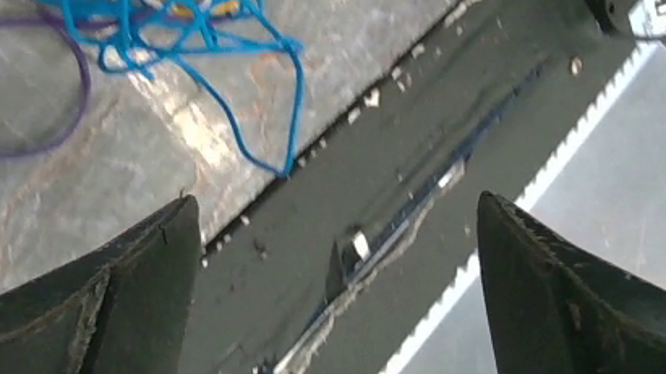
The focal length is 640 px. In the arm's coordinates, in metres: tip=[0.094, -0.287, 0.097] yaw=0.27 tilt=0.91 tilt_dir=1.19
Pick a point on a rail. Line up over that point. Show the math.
Rail: pixel (417, 164)
Spot straight below the gripper: (178, 152)
Gap right in the picture ≈ 0.114 m
Gap up in the picture ≈ -0.022 m
Picture right, in the arm's axes = (cos(yaw), sin(yaw)) = (cos(0.27), sin(0.27)) = (0.964, 0.267)
Picture up, in the arm's axes = (-sin(yaw), cos(yaw)) = (-0.267, 0.964)
Move = gap right × picture right + gap up × picture up = 0.114 × (0.964, 0.267) + (-0.022) × (-0.267, 0.964) = (0.116, 0.009) m
Target = tip + move = (0.094, -0.287) + (0.116, 0.009) = (0.210, -0.278) m
Length of the move = √(0.116² + 0.009²) = 0.116 m
Lined up before moving (within 0.02 m)? 0.116 ≥ 0.02, so no
